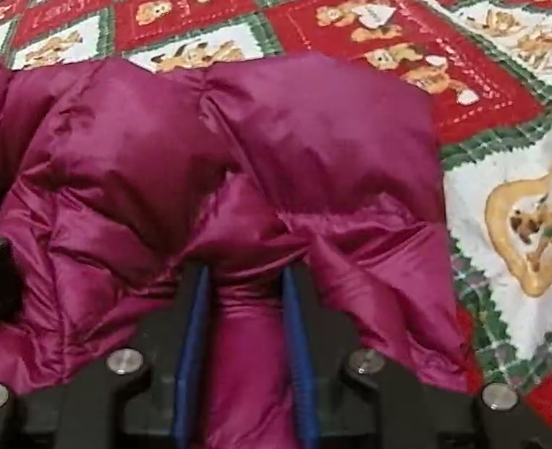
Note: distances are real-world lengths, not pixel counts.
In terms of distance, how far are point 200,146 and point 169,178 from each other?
14 mm

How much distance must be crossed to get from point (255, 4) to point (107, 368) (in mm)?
237

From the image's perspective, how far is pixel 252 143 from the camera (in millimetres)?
135

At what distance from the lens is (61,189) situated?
0.126m

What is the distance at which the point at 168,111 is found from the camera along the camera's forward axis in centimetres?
12.9

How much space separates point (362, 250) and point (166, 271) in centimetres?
5.8

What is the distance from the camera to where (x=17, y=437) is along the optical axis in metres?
0.068

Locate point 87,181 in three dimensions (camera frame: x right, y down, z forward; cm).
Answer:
(-5.4, -1.2, 12.0)

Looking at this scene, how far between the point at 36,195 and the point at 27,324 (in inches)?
1.67

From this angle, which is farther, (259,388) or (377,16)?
(377,16)

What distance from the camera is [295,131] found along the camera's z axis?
0.435 feet

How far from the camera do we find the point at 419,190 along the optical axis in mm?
132

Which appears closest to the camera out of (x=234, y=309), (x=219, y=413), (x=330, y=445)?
(x=330, y=445)

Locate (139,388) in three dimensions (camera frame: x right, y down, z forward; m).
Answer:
(-0.026, 0.033, 0.081)

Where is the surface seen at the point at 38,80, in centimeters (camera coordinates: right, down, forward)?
(-8.9, -5.2, 14.4)

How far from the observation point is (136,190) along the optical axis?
0.121 meters

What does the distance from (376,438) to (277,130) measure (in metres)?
0.093

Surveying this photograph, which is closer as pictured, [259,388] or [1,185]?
[259,388]

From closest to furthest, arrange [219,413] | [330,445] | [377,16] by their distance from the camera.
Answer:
[330,445]
[219,413]
[377,16]

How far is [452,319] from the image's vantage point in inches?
4.50

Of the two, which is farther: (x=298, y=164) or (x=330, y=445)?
(x=298, y=164)

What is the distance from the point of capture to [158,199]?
123 millimetres

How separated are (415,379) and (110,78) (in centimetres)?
12.6
